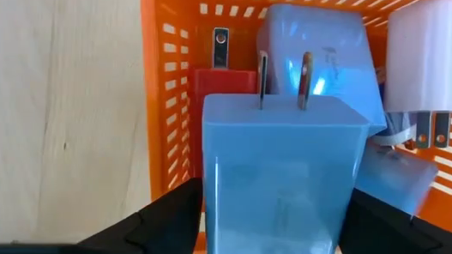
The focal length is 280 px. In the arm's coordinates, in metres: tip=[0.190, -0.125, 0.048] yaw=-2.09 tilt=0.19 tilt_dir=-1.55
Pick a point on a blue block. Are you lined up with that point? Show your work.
Blue block: at (279, 183)
Spot straight below the gripper: (264, 191)
Offset right in the picture ≈ -0.003 m
Offset up in the picture ≈ 0.015 m
Picture right, in the arm's axes = (cos(yaw), sin(yaw)) = (cos(-2.09), sin(-2.09)) = (-0.496, -0.868)
Picture up, in the arm's axes = (-sin(yaw), cos(yaw)) = (0.868, -0.496)
Move = offset right · picture right + offset up · picture up = -0.003 · (-0.496, -0.868) + 0.015 · (0.868, -0.496) = (0.015, -0.005) m
New position = tip + move = (0.190, -0.125) + (0.015, -0.005) = (0.205, -0.130) m
Length of the move = √(0.015² + (-0.005)²) = 0.016 m
Lined up (within 0.02 m)? 0.016 < 0.02, so yes
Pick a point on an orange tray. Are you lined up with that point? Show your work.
Orange tray: at (163, 88)
Spot straight below the gripper: (264, 191)
Offset right in the picture ≈ -0.037 m
Offset up in the picture ≈ 0.040 m
Picture right, in the arm's axes = (cos(yaw), sin(yaw)) = (cos(-2.09), sin(-2.09)) = (-0.496, -0.868)
Picture up, in the arm's axes = (-sin(yaw), cos(yaw)) = (0.868, -0.496)
Move = offset right · picture right + offset up · picture up = -0.037 · (-0.496, -0.868) + 0.040 · (0.868, -0.496) = (0.053, 0.012) m
New position = tip + move = (0.190, -0.125) + (0.053, 0.012) = (0.243, -0.113) m
Length of the move = √(0.053² + 0.012²) = 0.054 m
Lined up (within 0.02 m)? 0.054 ≥ 0.02, so no
